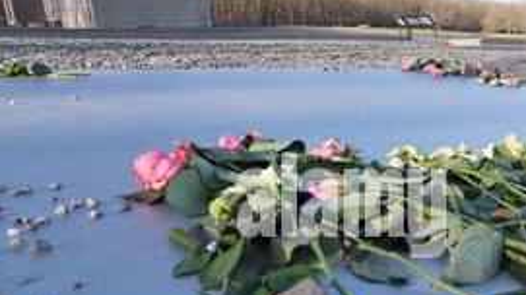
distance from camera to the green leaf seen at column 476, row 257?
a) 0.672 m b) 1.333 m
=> a
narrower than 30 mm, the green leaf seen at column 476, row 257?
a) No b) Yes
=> a
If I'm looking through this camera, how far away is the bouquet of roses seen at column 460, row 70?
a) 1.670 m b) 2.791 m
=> b
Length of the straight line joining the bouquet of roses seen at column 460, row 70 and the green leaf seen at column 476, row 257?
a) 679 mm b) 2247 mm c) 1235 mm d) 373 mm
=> b
